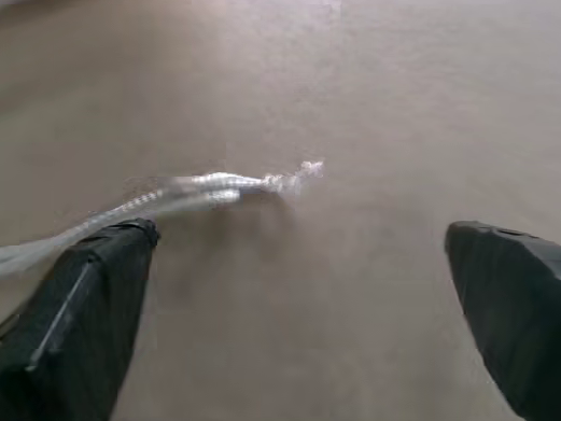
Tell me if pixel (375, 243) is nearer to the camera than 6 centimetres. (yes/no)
no
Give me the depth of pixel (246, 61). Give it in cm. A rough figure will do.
16
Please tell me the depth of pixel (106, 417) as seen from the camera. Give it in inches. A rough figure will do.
3
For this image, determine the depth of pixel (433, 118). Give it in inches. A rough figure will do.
6
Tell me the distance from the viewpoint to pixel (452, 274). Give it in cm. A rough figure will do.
10
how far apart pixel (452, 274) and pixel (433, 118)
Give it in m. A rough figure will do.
0.07
